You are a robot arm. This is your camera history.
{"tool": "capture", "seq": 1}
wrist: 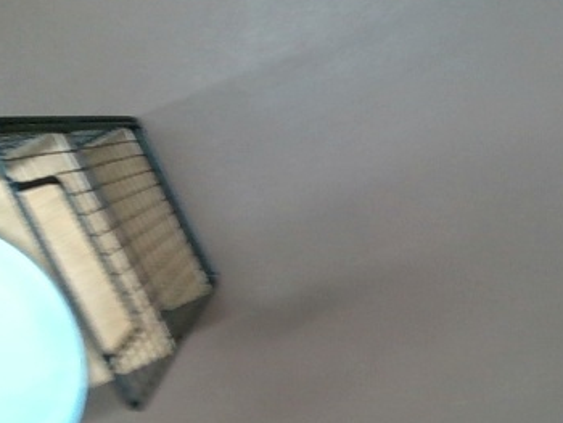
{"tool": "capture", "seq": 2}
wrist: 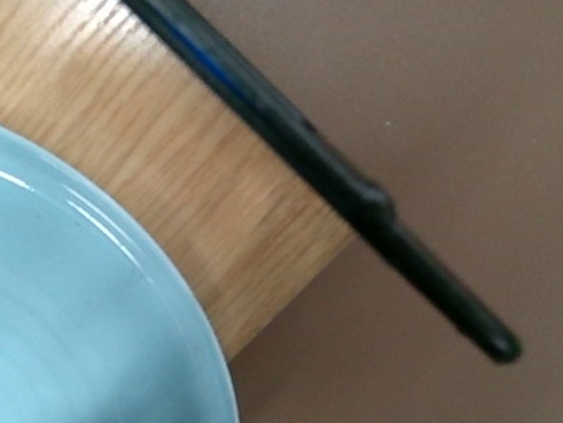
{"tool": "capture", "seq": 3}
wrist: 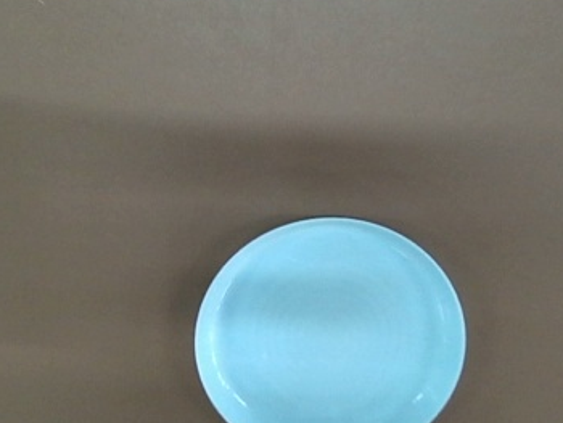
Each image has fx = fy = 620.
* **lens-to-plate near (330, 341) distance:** 435 millimetres
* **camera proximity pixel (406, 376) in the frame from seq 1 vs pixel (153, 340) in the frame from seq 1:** pixel (153, 340) in the frame from seq 1
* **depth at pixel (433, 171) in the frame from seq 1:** 519 millimetres
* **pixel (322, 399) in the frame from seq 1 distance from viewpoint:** 559 millimetres
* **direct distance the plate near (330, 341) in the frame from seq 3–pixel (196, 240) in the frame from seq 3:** 117 millimetres
